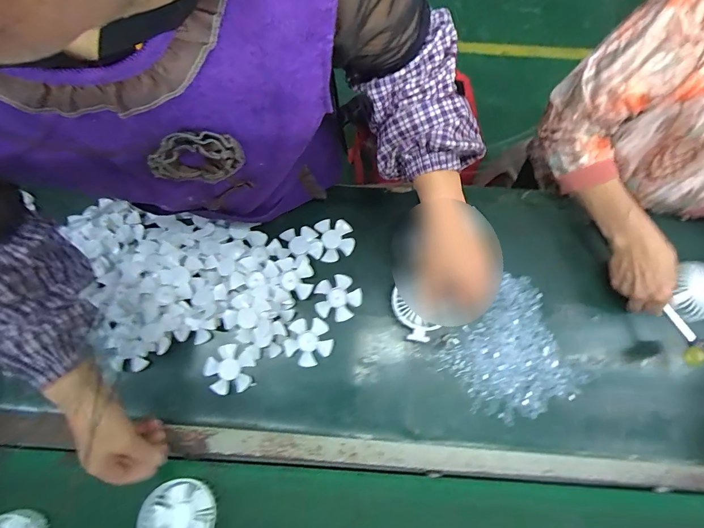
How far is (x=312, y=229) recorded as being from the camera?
1.975ft

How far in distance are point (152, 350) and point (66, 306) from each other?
18.0 cm

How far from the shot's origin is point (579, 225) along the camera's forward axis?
23.97 inches

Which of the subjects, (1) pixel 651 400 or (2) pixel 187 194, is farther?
(1) pixel 651 400

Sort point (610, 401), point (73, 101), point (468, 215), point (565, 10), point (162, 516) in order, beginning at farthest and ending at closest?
1. point (565, 10)
2. point (610, 401)
3. point (162, 516)
4. point (468, 215)
5. point (73, 101)

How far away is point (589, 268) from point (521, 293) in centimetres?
12.6

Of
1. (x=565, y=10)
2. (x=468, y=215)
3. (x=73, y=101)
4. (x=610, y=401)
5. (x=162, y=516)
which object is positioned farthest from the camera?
(x=565, y=10)

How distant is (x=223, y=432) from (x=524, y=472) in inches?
17.45

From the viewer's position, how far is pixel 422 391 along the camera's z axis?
550 mm

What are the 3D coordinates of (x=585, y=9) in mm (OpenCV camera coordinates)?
(1205, -1313, 1883)

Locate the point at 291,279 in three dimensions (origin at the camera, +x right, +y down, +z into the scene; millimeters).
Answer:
(-95, 24, 572)

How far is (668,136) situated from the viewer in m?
0.495

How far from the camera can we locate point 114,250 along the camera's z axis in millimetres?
590

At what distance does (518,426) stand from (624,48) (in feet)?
1.728

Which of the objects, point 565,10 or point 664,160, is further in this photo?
point 565,10

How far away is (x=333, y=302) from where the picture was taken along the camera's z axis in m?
0.574

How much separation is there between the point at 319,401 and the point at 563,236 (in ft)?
1.563

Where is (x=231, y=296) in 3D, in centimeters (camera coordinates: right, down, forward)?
(-18.5, 5.0, 56.3)

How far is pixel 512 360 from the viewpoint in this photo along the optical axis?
21.54 inches

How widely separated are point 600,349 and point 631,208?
217mm

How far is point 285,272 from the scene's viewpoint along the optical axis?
0.573m

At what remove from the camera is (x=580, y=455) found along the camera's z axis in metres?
0.529
